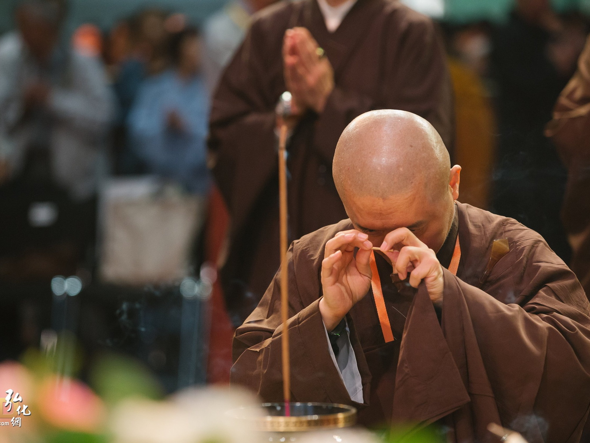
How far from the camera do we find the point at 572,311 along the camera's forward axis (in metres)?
3.48

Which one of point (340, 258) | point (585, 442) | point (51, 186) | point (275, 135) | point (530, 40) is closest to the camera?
point (340, 258)

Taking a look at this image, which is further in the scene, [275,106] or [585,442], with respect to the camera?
[275,106]

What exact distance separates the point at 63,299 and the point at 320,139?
429 cm

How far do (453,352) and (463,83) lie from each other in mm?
4392

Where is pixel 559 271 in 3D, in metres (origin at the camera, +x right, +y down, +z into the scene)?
(0.58, 0.11, 3.54)

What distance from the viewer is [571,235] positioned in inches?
191

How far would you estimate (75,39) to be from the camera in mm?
13867

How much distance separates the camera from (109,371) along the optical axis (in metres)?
2.18

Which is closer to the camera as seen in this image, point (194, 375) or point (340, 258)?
point (340, 258)

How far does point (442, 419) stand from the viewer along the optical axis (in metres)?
3.26

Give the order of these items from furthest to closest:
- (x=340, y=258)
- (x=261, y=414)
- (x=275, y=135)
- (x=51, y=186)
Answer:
1. (x=51, y=186)
2. (x=275, y=135)
3. (x=340, y=258)
4. (x=261, y=414)

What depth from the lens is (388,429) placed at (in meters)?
3.34

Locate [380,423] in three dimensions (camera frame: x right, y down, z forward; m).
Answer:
(0.19, 0.45, 3.60)

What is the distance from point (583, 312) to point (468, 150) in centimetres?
230

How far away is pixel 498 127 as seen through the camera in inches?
260

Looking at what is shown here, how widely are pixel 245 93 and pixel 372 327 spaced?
2823mm

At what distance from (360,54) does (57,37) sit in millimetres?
5148

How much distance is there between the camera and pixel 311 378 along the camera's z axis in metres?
3.50

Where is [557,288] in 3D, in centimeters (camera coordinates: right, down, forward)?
(57, 15, 351)

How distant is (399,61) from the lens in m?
5.72

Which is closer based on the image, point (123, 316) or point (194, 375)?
point (123, 316)

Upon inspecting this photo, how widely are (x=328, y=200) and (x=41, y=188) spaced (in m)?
5.45
